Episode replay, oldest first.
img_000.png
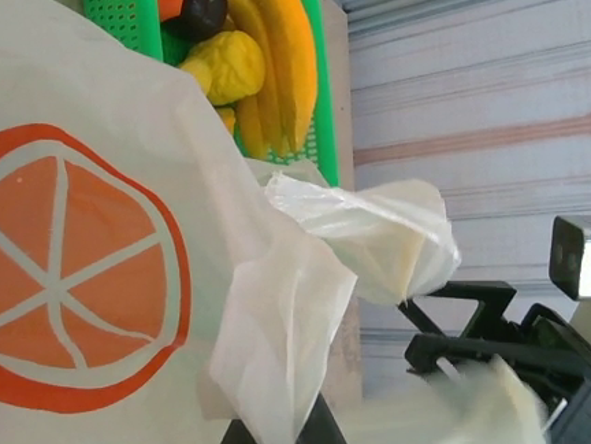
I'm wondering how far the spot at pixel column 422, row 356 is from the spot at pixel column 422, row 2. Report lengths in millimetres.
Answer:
736
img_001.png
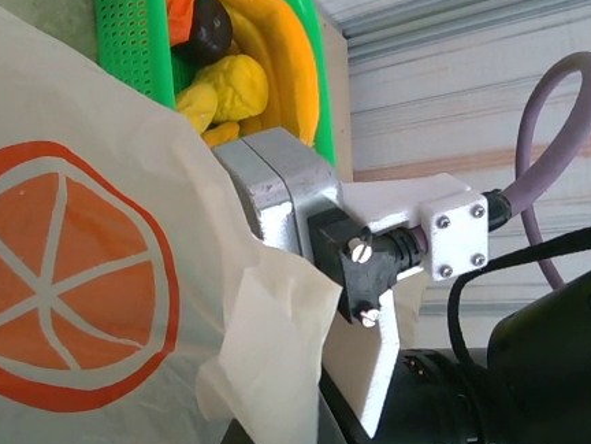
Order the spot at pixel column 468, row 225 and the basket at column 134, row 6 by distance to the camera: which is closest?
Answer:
spot at pixel column 468, row 225
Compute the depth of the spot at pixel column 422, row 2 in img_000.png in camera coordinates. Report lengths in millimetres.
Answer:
869
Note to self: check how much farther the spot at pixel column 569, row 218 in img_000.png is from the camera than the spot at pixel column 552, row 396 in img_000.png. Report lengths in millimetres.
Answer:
45
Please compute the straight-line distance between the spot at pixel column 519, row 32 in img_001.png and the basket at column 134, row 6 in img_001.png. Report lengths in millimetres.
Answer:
667
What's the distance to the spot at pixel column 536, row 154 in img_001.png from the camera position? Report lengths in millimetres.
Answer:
803
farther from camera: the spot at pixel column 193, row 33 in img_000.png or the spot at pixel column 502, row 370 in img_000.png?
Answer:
spot at pixel column 193, row 33 in img_000.png
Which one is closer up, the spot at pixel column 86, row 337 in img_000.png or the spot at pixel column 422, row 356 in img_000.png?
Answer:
spot at pixel column 86, row 337 in img_000.png
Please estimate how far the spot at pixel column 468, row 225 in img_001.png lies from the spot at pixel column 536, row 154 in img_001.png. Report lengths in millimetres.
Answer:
753
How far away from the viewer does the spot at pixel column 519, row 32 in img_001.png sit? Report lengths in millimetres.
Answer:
835
